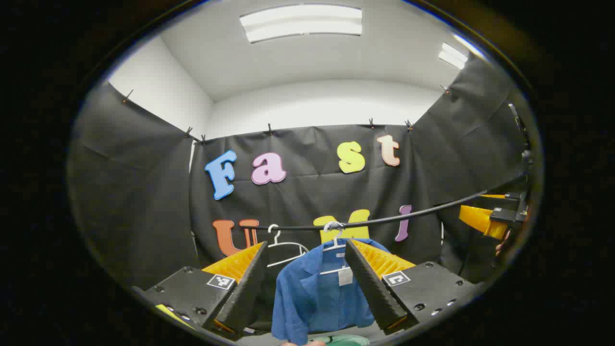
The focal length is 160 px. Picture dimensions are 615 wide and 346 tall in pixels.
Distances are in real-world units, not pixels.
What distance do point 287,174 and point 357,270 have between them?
31.57 inches

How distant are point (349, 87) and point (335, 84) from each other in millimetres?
230

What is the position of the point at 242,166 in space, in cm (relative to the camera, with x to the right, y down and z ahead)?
(-39.3, -6.4, 89.5)

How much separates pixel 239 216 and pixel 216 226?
166 millimetres

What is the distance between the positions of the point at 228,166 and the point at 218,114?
1.673m

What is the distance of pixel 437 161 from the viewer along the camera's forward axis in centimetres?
75.7

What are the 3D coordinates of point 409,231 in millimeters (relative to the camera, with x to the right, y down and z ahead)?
(646, 399, 739)

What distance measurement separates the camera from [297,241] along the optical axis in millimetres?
742

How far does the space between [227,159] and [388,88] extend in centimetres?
252.2

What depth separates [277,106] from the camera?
190.8 cm

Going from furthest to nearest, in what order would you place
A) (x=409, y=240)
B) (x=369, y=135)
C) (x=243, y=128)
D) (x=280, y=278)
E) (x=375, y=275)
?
(x=243, y=128)
(x=369, y=135)
(x=409, y=240)
(x=280, y=278)
(x=375, y=275)

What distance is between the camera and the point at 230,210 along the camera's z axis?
0.790 meters

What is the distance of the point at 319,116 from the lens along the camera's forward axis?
1812mm

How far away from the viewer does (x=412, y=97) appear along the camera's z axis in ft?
5.314

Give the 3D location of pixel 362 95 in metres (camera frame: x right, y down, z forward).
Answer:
(0.817, -1.326, 1.858)

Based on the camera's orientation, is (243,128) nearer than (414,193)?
No

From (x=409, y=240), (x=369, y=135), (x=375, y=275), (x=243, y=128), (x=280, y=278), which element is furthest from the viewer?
(x=243, y=128)

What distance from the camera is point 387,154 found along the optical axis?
91.7 centimetres

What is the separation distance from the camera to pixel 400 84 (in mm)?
1784

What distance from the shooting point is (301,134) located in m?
1.006

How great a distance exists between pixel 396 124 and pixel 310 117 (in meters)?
1.099

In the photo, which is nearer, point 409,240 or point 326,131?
point 409,240
